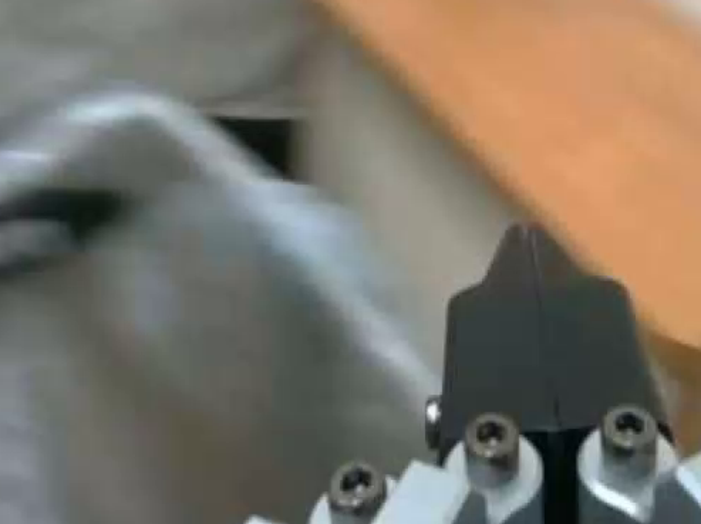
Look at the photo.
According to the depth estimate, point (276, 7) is 65 cm from the camera.
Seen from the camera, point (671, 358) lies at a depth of 34 cm.
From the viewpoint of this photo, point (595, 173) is 42 cm away.
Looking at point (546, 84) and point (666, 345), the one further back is point (546, 84).
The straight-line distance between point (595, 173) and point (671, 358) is 12 cm.
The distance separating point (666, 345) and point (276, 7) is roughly 44 cm.
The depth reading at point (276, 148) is 71 cm.
